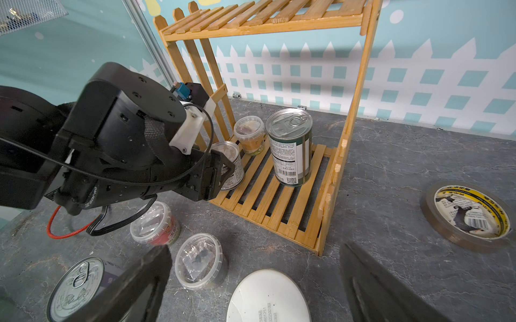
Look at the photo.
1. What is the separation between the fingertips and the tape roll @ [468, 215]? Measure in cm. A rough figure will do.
Approx. 37 cm.
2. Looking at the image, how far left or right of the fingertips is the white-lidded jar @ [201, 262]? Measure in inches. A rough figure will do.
3 in left.
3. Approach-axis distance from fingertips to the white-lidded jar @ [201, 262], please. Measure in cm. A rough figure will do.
Approx. 11 cm.
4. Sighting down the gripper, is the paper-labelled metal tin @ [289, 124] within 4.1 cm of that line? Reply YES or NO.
NO.
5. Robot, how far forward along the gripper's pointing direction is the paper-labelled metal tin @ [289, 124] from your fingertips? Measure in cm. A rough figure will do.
Approx. 23 cm.
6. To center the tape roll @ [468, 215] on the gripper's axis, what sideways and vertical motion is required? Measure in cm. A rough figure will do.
32 cm right / 11 cm down.
